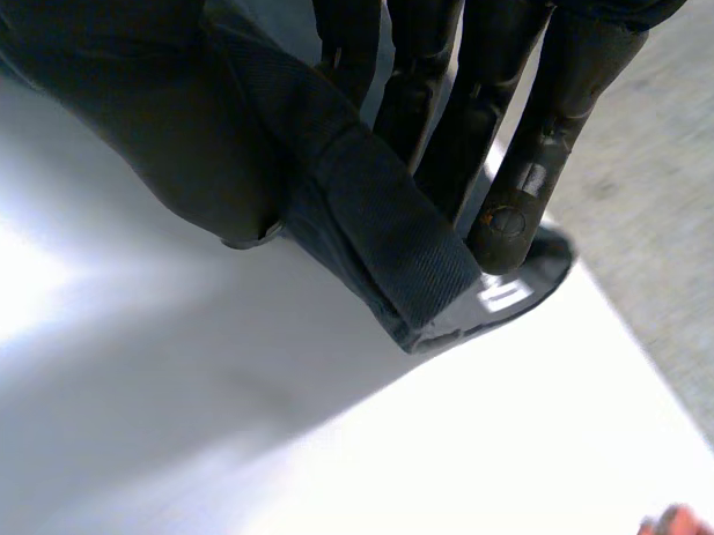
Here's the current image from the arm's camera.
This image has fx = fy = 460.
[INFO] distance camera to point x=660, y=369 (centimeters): 55
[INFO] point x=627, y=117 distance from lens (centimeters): 52
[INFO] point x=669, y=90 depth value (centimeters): 49
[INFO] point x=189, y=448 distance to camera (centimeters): 17
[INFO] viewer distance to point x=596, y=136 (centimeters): 55
